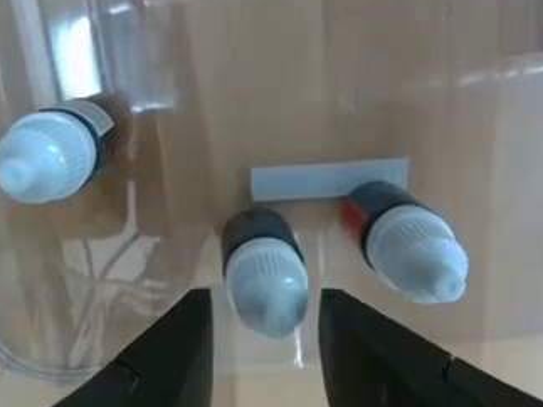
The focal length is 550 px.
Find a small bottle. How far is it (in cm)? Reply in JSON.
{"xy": [52, 150], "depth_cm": 10.0}
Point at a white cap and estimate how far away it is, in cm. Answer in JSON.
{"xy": [419, 261], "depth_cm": 10.7}
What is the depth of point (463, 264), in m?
0.11
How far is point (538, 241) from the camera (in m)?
0.15
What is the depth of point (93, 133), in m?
0.12
